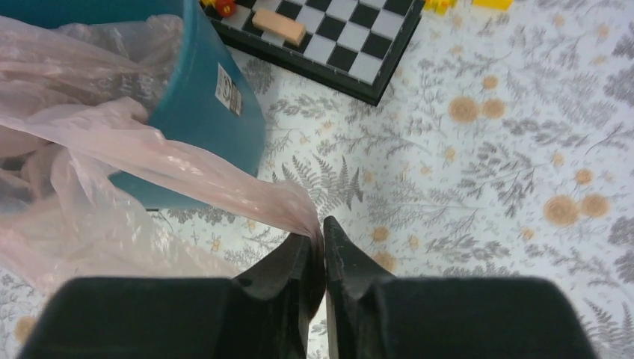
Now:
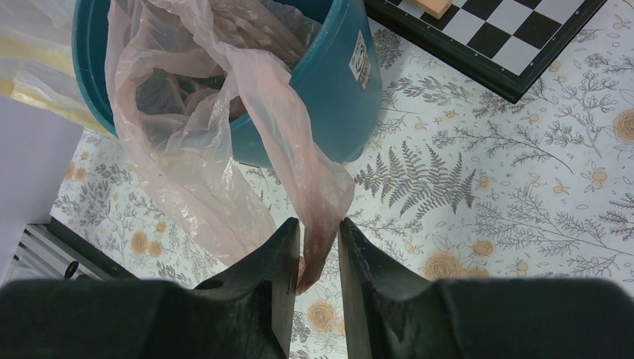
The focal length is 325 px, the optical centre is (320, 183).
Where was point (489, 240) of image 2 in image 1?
[383, 225]
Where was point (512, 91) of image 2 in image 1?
[371, 97]
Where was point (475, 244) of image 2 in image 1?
[373, 232]
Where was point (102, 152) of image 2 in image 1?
out of view
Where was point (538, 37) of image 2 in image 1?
[378, 52]
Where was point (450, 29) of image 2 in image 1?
[309, 52]
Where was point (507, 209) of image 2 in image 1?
[391, 195]
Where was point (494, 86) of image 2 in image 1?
[356, 94]
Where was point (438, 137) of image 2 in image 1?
[322, 146]
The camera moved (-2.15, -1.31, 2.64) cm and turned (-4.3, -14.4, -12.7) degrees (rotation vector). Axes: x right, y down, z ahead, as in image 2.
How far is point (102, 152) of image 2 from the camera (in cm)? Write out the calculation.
Same point in image 1: out of view, so can't triangulate
Estimated depth ≈ 63.9 cm
